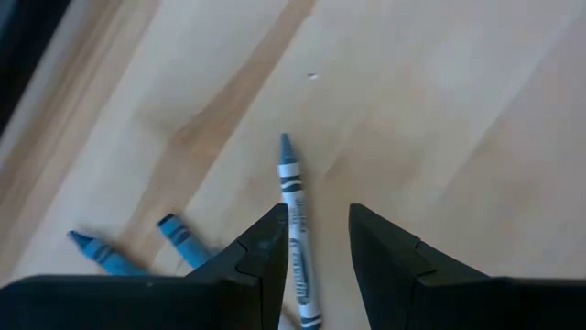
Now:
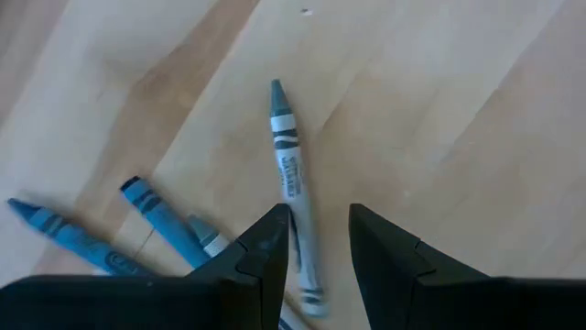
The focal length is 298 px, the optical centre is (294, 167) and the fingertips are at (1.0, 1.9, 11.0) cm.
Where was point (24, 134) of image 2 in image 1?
[85, 178]
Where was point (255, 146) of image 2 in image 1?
[268, 189]
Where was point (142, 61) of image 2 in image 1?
[177, 119]
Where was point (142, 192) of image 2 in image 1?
[175, 227]
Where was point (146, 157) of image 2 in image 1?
[179, 197]
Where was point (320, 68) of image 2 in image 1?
[323, 123]
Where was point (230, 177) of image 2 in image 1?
[247, 215]
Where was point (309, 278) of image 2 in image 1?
[310, 307]
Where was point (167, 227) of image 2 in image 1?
[194, 258]
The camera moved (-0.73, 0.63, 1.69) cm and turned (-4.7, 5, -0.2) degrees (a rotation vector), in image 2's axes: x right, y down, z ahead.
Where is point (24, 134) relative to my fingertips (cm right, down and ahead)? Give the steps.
In image 1: (85, 178)
Lens distortion: small
Corrected for the turn = (85, 178) rotated by (4.7, -5, 0.2) degrees = (43, 153)
Shift in x = 43 - 24 = 19 px
Pixels from centre = 43 - 294 = -251 px
Depth = (focal length * move right - pixels from centre * move ahead) / shift = (298 * (-0.73) - (-251) * 1.69) / 19 = (-217.54 - (-424.19)) / 19 = 206.65 / 19 = 10.9 cm
Right of the camera ≈ -10.1 cm
Down from the camera ≈ -1.2 cm
From the fingertips = (right, down, depth) - fingertips = (-10.1, -1.2, 10.9) - (1.0, 1.9, 11.0) = (-11.1, -3.1, -0.1) cm
Between the fingers? no
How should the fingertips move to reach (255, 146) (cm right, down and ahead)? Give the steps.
In image 1: (268, 189)
Lens distortion: small
Corrected for the turn = (268, 189) rotated by (4.7, -5, 0.2) degrees = (242, 164)
Shift in y = 164 - 146 = 18 px
Pixels from centre = 164 - 167 = -3 px
Depth = (focal length * move down - pixels from centre * move ahead) / shift = (298 * 0.63 - (-3) * 1.69) / 18 = (187.74 - (-5.07)) / 18 = 192.81 / 18 = 10.7 cm
Right of the camera = (x - centre x) * depth / focal length = (255 - 294) * 10.7 / 298 = -1.4 cm
Down from the camera = (y - centre y) * depth / focal length = (146 - 167) * 10.7 / 298 = -0.8 cm
From the fingertips = (right, down, depth) - fingertips = (-1.4, -0.8, 10.7) - (1.0, 1.9, 11.0) = (-2.4, -2.7, -0.3) cm
Between the fingers? no
